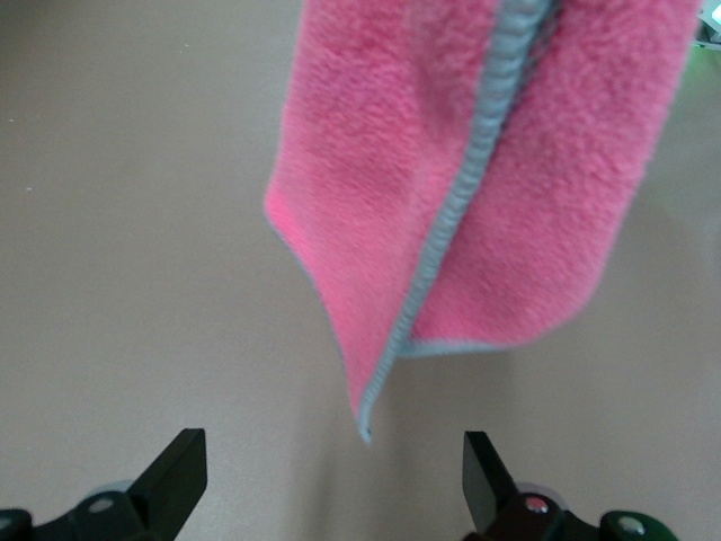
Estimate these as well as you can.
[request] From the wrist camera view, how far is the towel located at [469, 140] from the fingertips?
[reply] 5 inches
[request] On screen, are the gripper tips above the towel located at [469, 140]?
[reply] no
